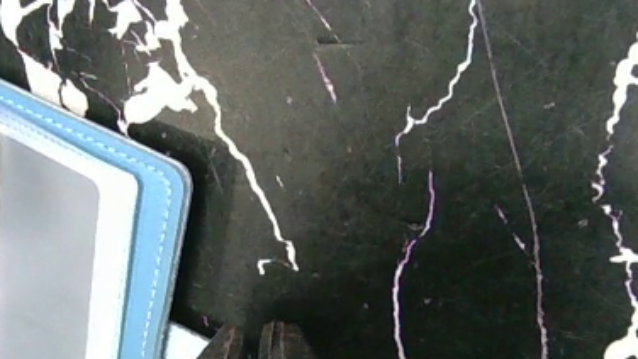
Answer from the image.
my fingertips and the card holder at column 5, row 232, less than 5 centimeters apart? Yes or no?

No

